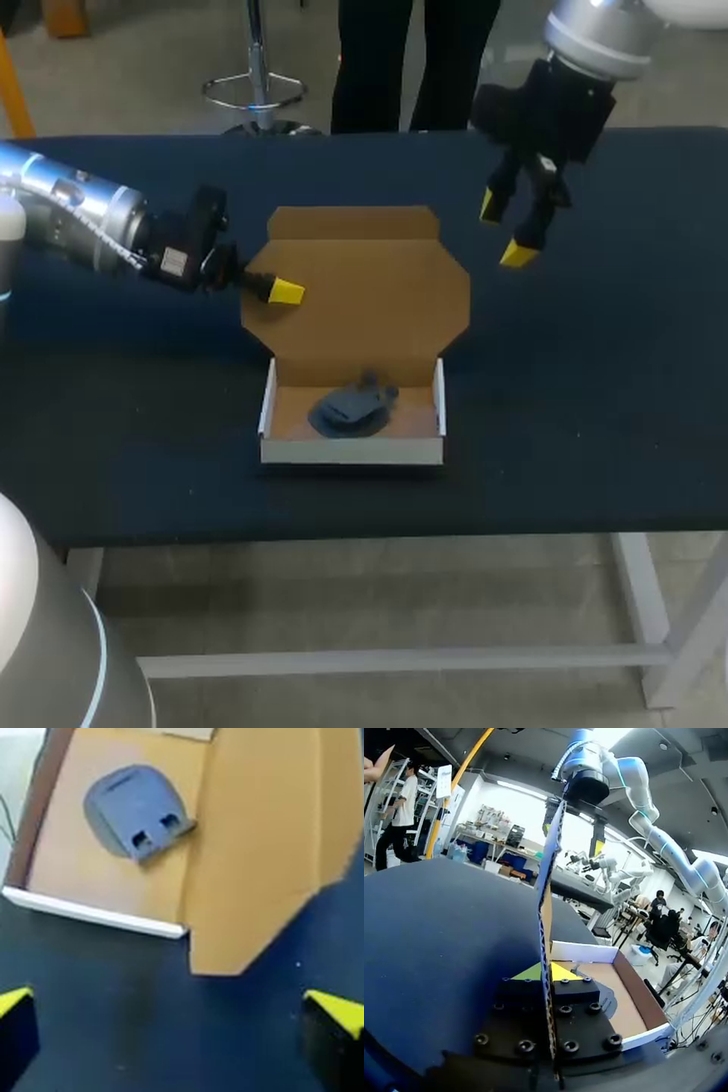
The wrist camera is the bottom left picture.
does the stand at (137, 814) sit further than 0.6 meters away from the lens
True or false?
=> False
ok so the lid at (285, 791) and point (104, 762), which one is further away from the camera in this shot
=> Point (104, 762)
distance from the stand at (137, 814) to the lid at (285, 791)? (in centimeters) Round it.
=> Approx. 17 centimeters
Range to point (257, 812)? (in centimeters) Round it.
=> Approx. 21 centimeters
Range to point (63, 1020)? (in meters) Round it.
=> Approx. 0.32 meters
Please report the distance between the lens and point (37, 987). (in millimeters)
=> Approx. 325 millimeters
